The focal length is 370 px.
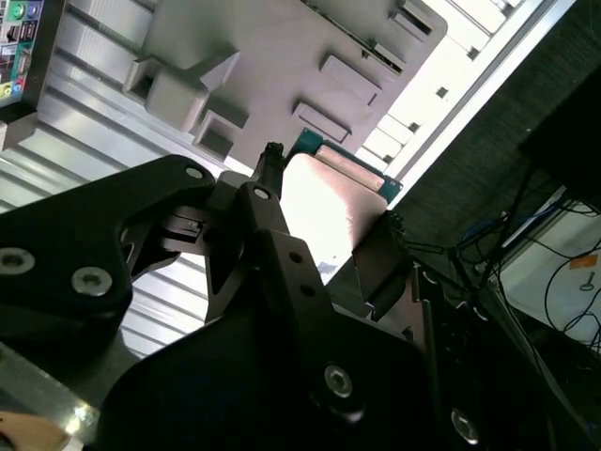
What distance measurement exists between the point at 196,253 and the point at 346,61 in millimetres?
277

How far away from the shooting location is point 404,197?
134.9 cm

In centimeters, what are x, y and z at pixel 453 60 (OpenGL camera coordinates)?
(13.8, 14.6, -33.1)

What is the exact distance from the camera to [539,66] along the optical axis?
3.600 ft

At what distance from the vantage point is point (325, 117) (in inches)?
13.64

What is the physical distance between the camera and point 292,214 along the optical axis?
14.7 cm

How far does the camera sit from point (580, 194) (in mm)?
1017

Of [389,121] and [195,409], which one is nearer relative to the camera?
[195,409]

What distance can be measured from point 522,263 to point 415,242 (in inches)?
14.54

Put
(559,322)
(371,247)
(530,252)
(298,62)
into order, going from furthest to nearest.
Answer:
1. (559,322)
2. (530,252)
3. (298,62)
4. (371,247)

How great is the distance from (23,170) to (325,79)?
0.339 m

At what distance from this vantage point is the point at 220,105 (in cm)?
34.7

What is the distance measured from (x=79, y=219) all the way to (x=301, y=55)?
0.975 ft

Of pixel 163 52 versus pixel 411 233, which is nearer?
pixel 163 52

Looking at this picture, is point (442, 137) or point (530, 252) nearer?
point (442, 137)

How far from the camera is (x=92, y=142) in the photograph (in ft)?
1.255

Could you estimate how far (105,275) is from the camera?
6.5cm

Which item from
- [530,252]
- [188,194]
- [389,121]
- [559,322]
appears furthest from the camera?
[559,322]

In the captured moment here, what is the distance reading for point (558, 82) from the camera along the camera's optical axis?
3.671ft

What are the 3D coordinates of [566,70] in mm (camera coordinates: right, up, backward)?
(802, 458, -1103)

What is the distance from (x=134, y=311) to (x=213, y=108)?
0.321 meters

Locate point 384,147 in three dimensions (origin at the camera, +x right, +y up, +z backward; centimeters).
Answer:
(8.7, 7.7, -37.6)

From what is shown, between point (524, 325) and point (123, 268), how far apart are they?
1.817 meters
